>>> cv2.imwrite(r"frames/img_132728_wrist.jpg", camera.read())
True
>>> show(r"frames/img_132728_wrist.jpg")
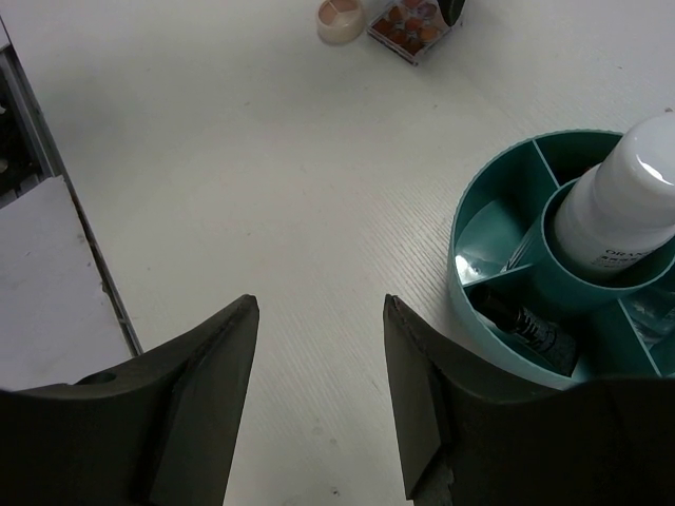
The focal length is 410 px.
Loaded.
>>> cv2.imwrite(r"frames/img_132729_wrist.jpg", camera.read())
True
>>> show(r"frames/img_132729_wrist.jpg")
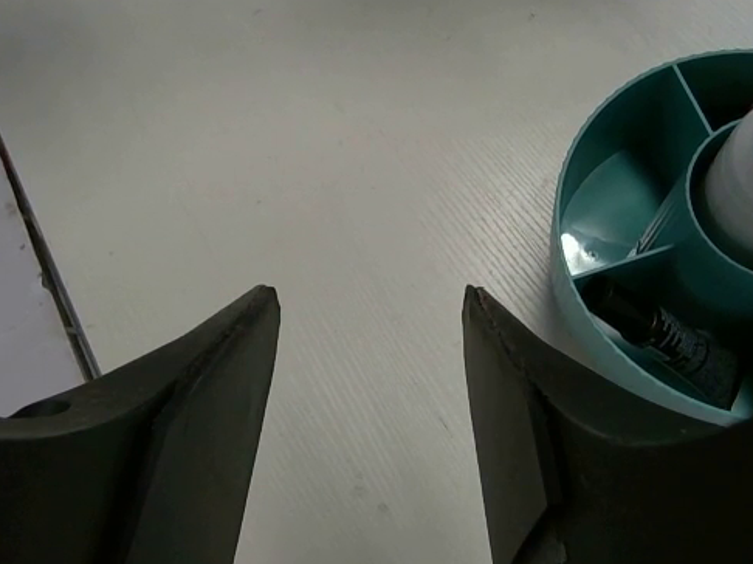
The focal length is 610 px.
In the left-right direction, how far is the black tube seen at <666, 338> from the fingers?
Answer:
Should be 11.1 cm right.
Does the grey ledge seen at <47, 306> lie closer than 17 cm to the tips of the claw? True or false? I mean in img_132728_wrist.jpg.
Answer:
false
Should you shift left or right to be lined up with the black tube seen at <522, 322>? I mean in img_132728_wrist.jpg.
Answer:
Going by the photo, right.
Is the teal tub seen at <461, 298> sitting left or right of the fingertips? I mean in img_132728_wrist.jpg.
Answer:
Easy: right.
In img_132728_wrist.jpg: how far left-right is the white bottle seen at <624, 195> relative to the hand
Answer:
It comes to 11.3 cm right.
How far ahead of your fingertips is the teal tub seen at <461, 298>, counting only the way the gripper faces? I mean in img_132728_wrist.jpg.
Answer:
Looks like 5.3 cm.
